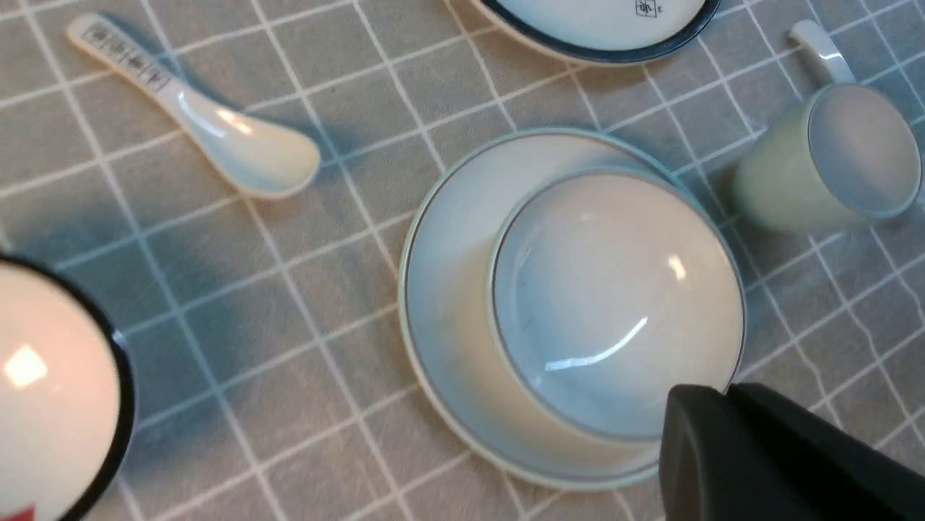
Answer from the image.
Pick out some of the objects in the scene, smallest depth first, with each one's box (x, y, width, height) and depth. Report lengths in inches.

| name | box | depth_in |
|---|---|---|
| white plate | [0, 256, 135, 265] | 9.3 |
| white ceramic spoon | [66, 14, 254, 185] | 11.4 |
| white plate | [399, 129, 269, 361] | 12.2 |
| light green cup | [732, 22, 190, 212] | 12.7 |
| white bowl | [485, 169, 259, 285] | 13.0 |

